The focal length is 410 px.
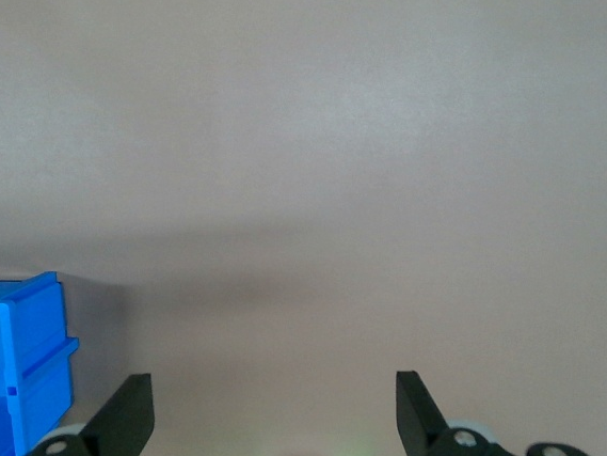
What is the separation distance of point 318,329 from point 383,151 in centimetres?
30.6

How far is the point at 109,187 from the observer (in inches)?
25.67

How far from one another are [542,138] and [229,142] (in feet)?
1.559

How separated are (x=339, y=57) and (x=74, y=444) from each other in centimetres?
60.1

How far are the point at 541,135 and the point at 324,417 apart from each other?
1.885 feet

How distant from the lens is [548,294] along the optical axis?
26.06 inches

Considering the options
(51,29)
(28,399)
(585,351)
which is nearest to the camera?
(28,399)

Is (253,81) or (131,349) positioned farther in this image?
(131,349)

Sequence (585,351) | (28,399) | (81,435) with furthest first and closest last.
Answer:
(585,351), (28,399), (81,435)

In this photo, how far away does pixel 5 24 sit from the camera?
0.613 metres

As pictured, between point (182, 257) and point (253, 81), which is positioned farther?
point (182, 257)

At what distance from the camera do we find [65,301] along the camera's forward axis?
0.687 meters

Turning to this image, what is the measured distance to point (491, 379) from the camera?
69.0cm

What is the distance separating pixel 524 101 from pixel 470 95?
8.1 cm

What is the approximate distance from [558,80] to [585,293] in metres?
0.336

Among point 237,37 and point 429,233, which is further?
point 429,233

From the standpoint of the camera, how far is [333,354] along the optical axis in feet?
2.263

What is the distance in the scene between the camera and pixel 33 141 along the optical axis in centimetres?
64.3

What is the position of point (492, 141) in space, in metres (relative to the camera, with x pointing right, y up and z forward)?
(0.286, 0.131, 0.624)

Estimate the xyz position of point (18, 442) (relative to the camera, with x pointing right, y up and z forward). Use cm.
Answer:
(-39.0, -29.4, 55.9)

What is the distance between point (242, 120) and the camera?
24.74 inches

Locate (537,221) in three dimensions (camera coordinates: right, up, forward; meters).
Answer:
(0.365, 0.010, 0.643)

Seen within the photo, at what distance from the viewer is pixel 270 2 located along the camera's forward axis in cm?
59.8
